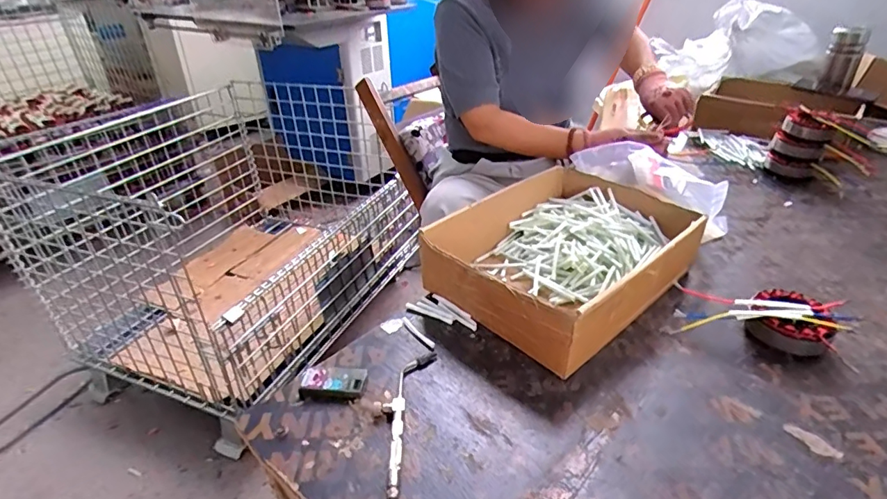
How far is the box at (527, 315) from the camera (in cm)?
67.3
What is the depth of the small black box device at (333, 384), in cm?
53.1
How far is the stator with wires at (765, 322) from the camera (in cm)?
58.9
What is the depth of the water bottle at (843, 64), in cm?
115.5
